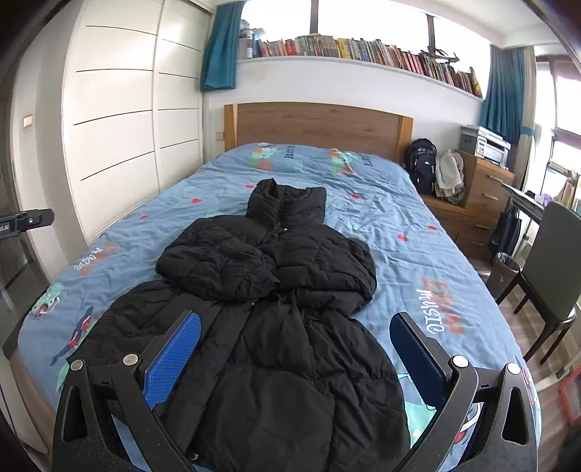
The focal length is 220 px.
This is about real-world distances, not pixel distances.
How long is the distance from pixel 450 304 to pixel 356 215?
0.52 m

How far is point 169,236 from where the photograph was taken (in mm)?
679

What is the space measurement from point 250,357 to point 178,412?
0.14 m

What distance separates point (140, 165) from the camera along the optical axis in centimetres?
114.1

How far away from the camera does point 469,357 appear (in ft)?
1.06

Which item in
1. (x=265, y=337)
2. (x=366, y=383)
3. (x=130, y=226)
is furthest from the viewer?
(x=130, y=226)

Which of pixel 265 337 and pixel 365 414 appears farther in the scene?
pixel 265 337

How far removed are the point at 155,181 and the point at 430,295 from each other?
5.614ft

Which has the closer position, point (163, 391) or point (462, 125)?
point (163, 391)

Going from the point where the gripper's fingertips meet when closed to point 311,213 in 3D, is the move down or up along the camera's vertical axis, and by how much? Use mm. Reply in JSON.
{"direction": "up", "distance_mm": 147}

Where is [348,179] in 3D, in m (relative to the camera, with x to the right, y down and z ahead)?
(0.307, -0.395, 1.248)

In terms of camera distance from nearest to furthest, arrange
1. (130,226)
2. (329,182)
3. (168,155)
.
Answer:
(130,226)
(329,182)
(168,155)

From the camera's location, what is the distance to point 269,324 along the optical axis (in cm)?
35.1

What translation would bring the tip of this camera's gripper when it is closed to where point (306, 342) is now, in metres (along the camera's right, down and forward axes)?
(0.016, 0.110, 0.191)

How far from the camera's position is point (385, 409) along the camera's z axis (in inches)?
9.15

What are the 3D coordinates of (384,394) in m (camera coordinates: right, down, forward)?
(0.130, 0.216, 0.257)

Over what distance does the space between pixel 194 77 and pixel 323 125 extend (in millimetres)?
1250

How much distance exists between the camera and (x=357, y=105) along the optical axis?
1486 millimetres

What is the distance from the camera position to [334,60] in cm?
132.0

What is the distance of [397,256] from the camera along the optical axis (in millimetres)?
645

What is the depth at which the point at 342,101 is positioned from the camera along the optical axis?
1.49m

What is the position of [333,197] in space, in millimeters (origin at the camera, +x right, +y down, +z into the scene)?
(178, -237, 1036)

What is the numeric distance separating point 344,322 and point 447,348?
24.8cm

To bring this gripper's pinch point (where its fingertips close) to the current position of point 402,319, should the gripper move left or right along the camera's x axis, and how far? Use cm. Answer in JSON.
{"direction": "right", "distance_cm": 5.0}

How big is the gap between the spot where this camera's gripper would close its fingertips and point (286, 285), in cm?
31.8

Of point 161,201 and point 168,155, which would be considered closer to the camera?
point 161,201

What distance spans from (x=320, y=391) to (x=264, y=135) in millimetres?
1866
